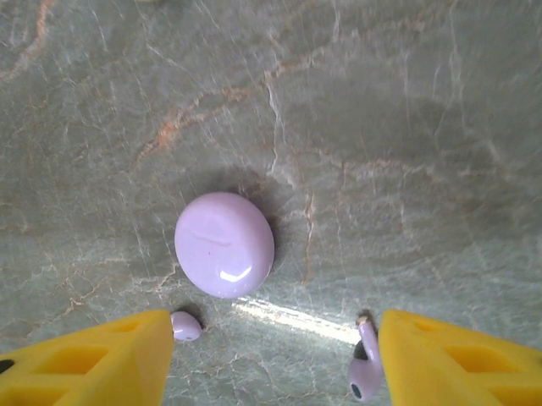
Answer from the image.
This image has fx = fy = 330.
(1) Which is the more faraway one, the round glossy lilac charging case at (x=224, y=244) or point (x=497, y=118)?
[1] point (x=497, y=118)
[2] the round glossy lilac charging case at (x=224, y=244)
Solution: 2
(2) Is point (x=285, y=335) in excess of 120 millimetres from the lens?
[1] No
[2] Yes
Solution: 2
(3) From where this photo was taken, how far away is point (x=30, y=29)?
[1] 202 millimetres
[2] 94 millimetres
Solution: 1
